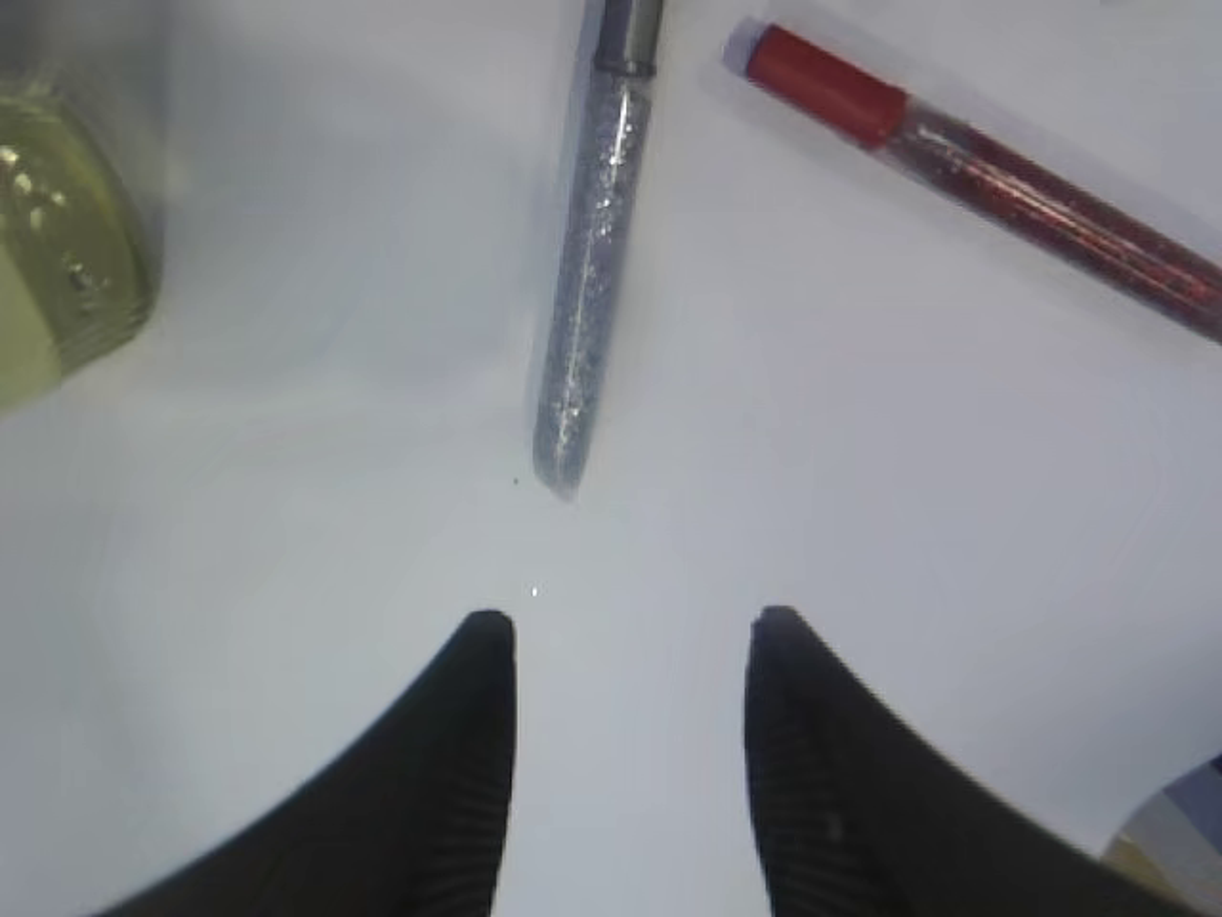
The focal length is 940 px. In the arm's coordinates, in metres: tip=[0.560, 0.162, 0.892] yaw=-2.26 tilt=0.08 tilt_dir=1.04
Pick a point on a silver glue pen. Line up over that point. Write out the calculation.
Silver glue pen: pixel (585, 287)
Spot straight below the gripper: (664, 377)
Gap right in the picture ≈ -0.018 m
Gap up in the picture ≈ 0.024 m
Picture right, in the arm's axes = (cos(yaw), sin(yaw)) = (cos(-2.26), sin(-2.26)) = (-0.636, -0.772)
Picture up, in the arm's axes = (-sin(yaw), cos(yaw)) = (0.772, -0.636)
Move = gap right × picture right + gap up × picture up = -0.018 × (-0.636, -0.772) + 0.024 × (0.772, -0.636) = (0.030, -0.001) m
Goal = tip + move = (0.560, 0.162) + (0.030, -0.001) = (0.590, 0.161) m
Length of the move = √(0.030² + (-0.001)²) = 0.030 m
Lined up already (within 0.02 m)? 0.030 ≥ 0.02, so no
